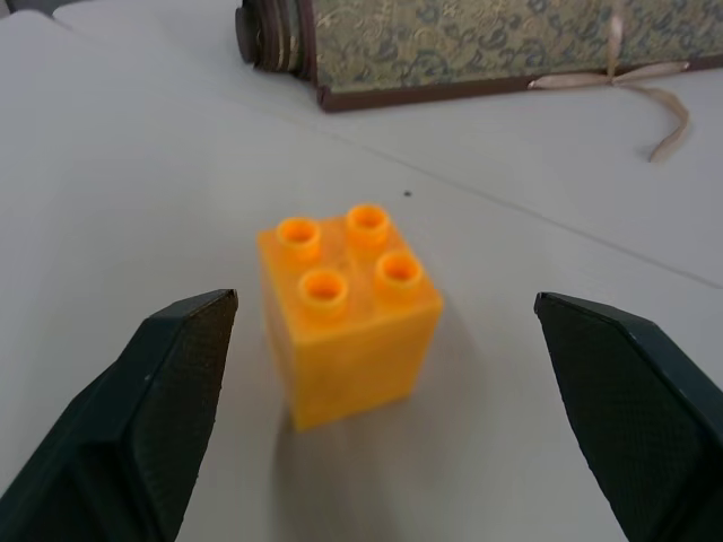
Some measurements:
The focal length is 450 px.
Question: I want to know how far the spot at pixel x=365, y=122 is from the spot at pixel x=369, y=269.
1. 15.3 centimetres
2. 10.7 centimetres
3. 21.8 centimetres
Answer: 1

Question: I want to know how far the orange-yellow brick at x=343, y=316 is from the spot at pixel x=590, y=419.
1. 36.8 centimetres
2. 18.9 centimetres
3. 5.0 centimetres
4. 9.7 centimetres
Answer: 3

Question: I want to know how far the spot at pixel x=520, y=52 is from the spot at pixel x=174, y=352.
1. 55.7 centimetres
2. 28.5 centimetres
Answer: 2

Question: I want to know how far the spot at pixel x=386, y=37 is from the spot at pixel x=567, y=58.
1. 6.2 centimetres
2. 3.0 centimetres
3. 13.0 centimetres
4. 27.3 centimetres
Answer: 3

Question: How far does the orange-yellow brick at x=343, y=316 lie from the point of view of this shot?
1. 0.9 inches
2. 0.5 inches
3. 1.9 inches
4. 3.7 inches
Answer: 4

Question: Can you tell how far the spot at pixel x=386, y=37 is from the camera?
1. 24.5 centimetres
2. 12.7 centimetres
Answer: 1

